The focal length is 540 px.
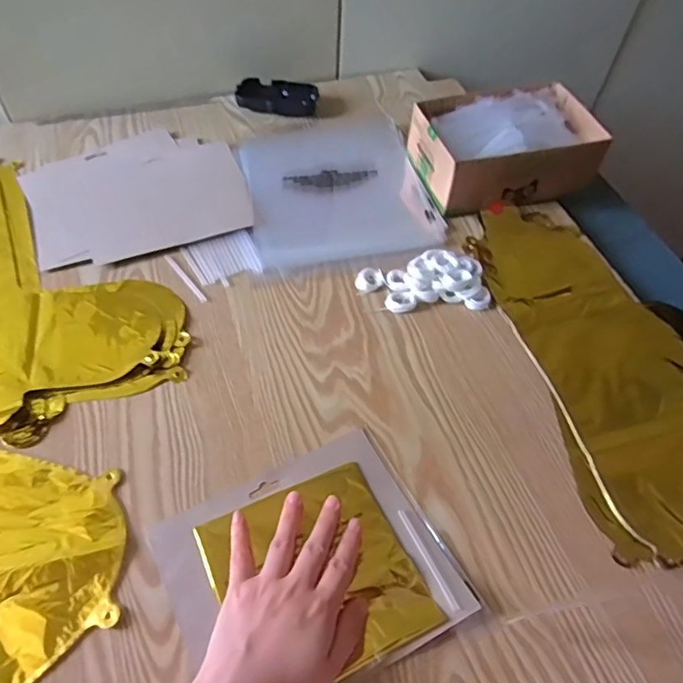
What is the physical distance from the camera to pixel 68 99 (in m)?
0.719

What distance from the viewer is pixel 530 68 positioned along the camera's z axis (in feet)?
3.421

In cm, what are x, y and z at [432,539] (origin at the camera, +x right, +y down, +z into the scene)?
(6.7, 14.9, 39.9)

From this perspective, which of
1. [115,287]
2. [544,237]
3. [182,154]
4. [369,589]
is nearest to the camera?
[369,589]

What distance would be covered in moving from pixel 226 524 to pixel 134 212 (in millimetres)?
395

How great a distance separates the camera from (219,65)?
2.537ft

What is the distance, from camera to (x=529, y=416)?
0.481m

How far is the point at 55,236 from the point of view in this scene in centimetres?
58.8

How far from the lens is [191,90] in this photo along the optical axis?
0.782 metres

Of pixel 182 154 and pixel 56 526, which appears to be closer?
pixel 56 526

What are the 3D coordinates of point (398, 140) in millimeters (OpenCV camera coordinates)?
(71, -256, 710)

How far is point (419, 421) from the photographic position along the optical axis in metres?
0.474

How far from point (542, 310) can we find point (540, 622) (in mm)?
287

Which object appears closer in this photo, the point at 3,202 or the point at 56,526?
the point at 56,526

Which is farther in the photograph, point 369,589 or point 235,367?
point 235,367

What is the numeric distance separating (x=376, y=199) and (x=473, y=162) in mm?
121

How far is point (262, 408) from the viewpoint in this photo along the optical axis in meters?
0.472

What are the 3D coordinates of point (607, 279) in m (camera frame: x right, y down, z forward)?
(0.276, -0.063, 0.587)

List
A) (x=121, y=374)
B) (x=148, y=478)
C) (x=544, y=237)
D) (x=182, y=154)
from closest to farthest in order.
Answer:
(x=148, y=478) < (x=121, y=374) < (x=544, y=237) < (x=182, y=154)

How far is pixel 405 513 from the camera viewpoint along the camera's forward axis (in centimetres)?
41.7

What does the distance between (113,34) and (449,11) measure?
0.600 m

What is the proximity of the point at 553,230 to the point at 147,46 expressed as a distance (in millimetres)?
576

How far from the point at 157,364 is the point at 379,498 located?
0.235 m
